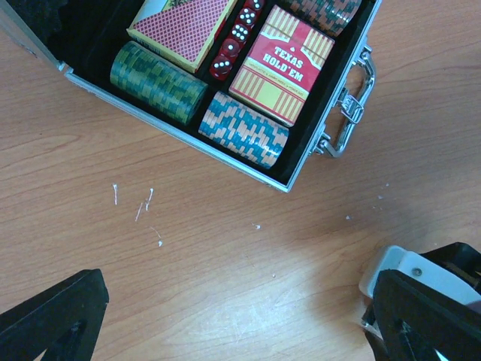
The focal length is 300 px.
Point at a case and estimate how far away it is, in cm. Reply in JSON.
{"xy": [79, 39], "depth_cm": 22.0}
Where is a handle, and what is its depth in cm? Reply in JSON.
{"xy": [351, 107], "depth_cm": 27.8}
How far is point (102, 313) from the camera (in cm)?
9.5
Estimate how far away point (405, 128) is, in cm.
30.9
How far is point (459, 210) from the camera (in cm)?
31.8
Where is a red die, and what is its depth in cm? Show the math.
Location: (221, 67)
Edges: (214, 77), (226, 58)
Size in pixels = √((226 − 214)² + (77 − 58)²) = 22 px
Physical size ≈ 1.9 cm
Distance = focal length × physical size ÷ size in pixels = 300 × 1.9 ÷ 22 = 25.9 cm
